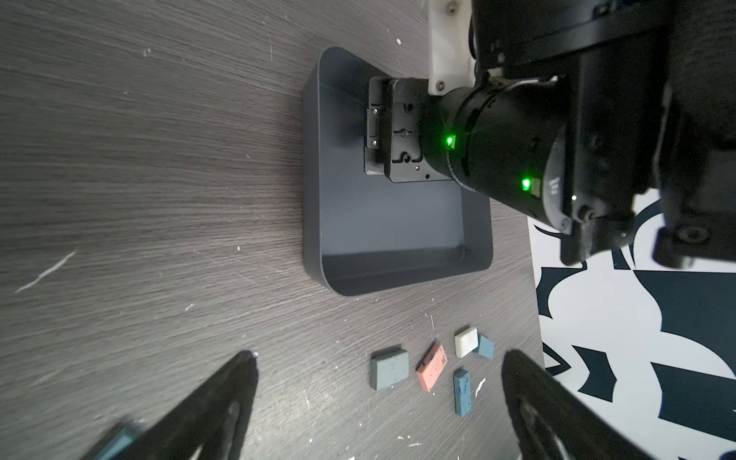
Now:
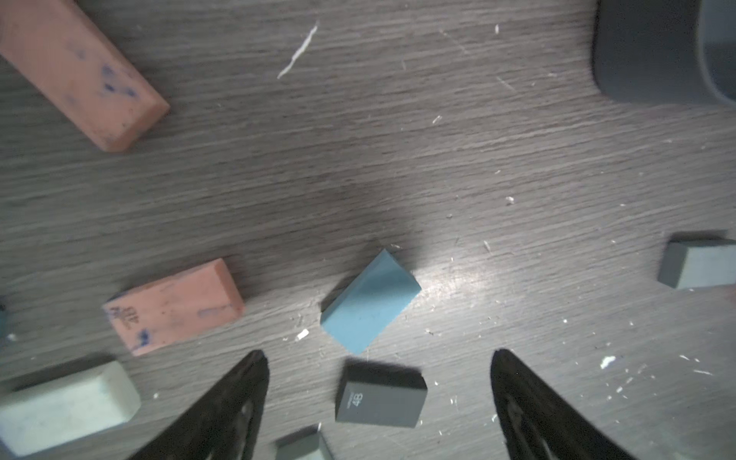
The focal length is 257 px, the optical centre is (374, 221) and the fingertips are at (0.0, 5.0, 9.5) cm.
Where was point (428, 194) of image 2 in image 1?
[179, 364]
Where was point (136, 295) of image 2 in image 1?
out of view
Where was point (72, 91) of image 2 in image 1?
out of view
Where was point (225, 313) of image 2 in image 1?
out of view
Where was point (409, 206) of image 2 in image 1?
[159, 379]
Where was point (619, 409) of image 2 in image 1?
out of view
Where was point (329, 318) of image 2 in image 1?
out of view
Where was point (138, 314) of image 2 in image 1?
out of view
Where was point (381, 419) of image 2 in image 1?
out of view
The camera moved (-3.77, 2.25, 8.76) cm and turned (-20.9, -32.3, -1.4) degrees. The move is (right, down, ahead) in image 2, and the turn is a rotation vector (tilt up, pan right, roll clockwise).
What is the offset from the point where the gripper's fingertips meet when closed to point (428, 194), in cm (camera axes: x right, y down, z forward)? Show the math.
Same point in image 1: (179, 364)
Lens distortion: small
Corrected for the turn = (179, 364) rotated by (20.9, 32.3, 1.4) degrees = (360, 239)
Parallax in x = 360 - 428 = -68 px
Pixels from centre = 360 - 374 = -14 px
Depth = (focal length · move right - pixels from centre · move ahead) / parallax = (257 · (-3.77) - (-14) · 8.76) / (-68) = (-968.89 - (-122.64)) / (-68) = -846.25 / (-68) = 12.4 cm
Right of the camera = (x - centre x) · depth / focal length = (428 - 374) · 12.4 / 257 = 2.6 cm
Down from the camera = (y - centre y) · depth / focal length = (194 - 221) · 12.4 / 257 = -1.3 cm
Offset = (right, down, depth) - fingertips = (2.6, -1.3, 12.4) - (0.0, 5.0, 9.5) = (2.6, -6.3, 2.9) cm
Between the fingers? no
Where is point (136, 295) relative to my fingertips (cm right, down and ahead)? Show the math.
Same point in image 1: out of view, so can't triangulate
Estimated depth ≈ 10.1 cm
Right of the camera ≈ -9.4 cm
Down from the camera ≈ 2.7 cm
Offset = (right, down, depth) - fingertips = (-9.4, 2.7, 10.1) - (0.0, 5.0, 9.5) = (-9.4, -2.3, 0.6) cm
Between the fingers? no
